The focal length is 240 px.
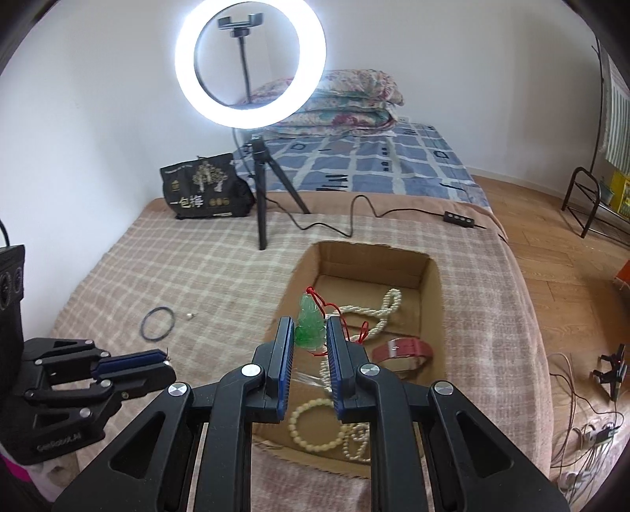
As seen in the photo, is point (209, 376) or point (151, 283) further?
point (151, 283)

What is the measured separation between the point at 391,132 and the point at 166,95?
978 mm

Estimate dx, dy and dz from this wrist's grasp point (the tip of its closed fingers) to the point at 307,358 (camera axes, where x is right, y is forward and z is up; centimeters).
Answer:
(-0.4, 13.9, -7.6)

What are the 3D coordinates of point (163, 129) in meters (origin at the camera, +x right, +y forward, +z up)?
(-0.503, 0.629, 0.453)

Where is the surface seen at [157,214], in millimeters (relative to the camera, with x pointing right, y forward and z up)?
(-456, 612, 143)

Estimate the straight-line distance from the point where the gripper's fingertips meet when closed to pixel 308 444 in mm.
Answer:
156

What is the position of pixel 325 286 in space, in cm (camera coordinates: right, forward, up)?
(2.2, 34.2, -3.5)

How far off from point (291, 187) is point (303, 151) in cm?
49.0

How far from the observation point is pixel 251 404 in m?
0.07

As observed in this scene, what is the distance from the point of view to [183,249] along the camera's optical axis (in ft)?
1.52

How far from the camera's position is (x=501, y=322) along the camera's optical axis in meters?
0.25

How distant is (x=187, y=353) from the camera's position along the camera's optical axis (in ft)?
0.94

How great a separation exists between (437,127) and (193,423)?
1665 millimetres

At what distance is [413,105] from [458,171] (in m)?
0.84

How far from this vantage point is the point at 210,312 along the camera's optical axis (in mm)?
338

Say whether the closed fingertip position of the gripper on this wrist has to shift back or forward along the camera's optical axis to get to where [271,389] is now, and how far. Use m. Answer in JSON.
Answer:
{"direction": "back", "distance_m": 0.057}

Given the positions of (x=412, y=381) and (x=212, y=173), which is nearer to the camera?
(x=412, y=381)

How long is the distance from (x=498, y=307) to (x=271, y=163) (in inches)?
17.44

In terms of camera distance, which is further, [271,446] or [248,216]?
[248,216]

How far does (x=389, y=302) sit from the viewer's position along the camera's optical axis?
0.30m

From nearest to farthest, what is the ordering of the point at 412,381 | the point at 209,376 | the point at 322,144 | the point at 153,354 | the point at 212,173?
the point at 153,354, the point at 412,381, the point at 209,376, the point at 212,173, the point at 322,144

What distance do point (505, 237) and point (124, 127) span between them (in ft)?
3.42

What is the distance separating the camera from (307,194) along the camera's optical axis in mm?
559

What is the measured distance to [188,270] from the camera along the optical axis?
1.357 ft

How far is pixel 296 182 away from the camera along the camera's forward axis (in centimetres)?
65.8

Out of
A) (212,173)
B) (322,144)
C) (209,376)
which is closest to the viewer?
(209,376)

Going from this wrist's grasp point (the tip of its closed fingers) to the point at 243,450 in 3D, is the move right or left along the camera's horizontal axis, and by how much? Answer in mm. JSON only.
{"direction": "left", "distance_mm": 18}
